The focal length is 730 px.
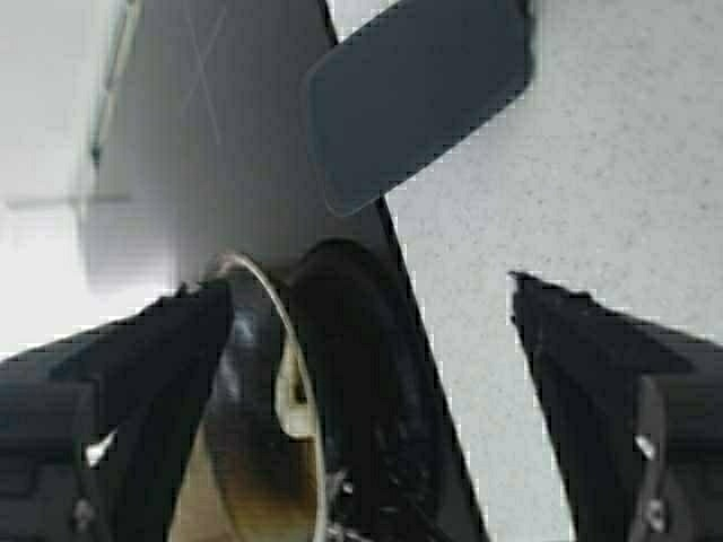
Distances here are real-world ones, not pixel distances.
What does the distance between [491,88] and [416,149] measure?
43 millimetres

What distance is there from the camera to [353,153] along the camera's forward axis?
32.3 centimetres

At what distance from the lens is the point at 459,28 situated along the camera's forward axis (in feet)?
0.882

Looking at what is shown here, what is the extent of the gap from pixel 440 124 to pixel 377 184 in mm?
43

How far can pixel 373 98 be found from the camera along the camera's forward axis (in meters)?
0.309

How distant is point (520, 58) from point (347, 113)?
0.314ft

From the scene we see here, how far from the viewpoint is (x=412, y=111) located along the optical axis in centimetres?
29.2

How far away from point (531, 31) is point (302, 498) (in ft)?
1.029

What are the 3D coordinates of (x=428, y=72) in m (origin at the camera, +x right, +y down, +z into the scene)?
(0.013, -0.070, 0.282)

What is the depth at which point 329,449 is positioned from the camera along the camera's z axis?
1.179 ft

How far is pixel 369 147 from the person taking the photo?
31.3cm

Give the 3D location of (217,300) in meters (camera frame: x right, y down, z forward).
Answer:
(-0.031, 0.008, 0.127)

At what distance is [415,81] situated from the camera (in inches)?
11.37

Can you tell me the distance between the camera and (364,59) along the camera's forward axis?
31.1 centimetres

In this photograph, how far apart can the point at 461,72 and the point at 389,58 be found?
0.132ft

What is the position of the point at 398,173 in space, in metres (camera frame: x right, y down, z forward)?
(0.001, -0.033, 0.300)

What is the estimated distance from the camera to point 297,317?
38.8cm
